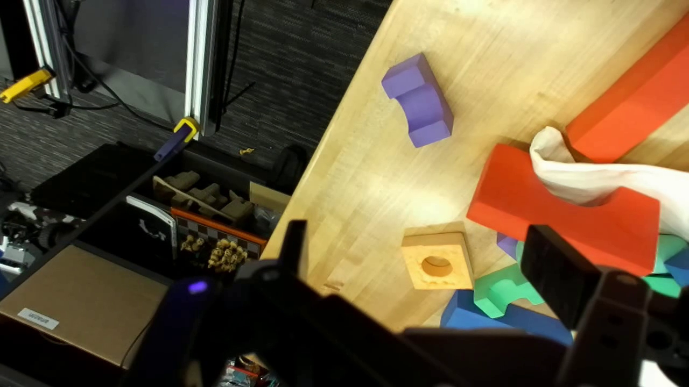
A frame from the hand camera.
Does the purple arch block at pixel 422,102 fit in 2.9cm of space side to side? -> no
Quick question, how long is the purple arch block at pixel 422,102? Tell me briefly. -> I'd guess 8.1cm.
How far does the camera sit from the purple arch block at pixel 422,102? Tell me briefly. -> It's about 38.0cm away.
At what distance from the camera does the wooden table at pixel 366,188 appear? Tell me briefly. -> About 48.9cm.
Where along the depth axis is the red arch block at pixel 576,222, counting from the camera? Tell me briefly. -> Somewhere near 34.9cm.
